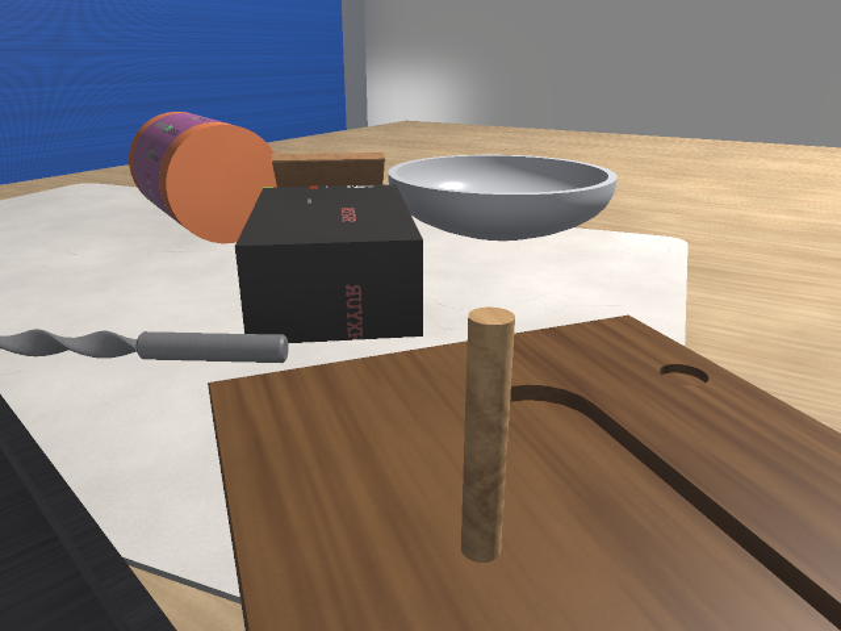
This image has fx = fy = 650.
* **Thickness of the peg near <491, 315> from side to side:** 8 mm
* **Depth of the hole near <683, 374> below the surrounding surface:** 3 mm
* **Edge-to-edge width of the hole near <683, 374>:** 14 mm
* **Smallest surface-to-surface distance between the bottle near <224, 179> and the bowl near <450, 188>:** 60 mm
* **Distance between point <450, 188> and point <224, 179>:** 149 mm
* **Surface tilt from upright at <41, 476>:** 89 degrees
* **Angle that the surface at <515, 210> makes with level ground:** 76 degrees
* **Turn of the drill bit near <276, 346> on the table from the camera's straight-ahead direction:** 87 degrees
